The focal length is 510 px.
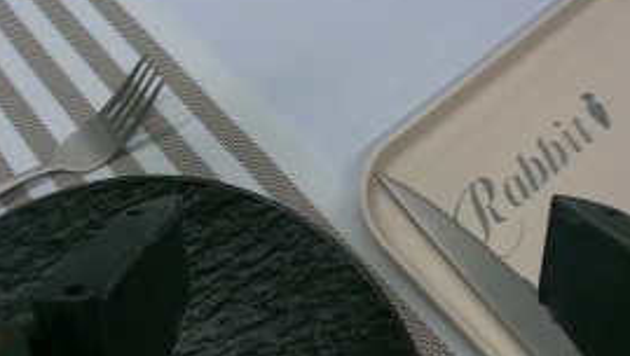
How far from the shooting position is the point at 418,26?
0.27 metres

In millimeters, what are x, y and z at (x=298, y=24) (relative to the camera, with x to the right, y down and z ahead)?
(-8, -81, 272)

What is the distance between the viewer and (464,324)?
0.19 m

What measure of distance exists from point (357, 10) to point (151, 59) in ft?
0.36

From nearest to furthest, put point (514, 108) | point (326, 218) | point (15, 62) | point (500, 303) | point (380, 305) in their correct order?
point (380, 305) < point (500, 303) < point (326, 218) < point (514, 108) < point (15, 62)

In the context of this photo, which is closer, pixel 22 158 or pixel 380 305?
pixel 380 305

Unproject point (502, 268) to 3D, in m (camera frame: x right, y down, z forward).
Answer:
(0.077, 0.037, 0.205)

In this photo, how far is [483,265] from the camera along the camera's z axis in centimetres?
20.6

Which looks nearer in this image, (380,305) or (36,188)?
(380,305)

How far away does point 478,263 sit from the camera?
206 millimetres

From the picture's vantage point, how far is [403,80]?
25.3cm

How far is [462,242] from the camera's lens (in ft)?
0.69

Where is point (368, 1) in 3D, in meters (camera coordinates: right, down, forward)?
(0.030, -0.096, 0.278)

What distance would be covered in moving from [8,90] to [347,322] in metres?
0.20

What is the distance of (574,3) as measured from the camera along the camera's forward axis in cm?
26.3

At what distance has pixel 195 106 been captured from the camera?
248 mm

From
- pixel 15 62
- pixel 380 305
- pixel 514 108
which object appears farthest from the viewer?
pixel 15 62

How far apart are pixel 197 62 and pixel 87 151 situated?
7.0 cm

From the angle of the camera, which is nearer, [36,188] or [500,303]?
[500,303]

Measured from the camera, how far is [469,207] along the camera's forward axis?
8.57 inches

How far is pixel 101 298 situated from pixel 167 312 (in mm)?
21

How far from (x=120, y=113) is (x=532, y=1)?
0.22 m

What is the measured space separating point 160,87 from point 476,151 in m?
0.15
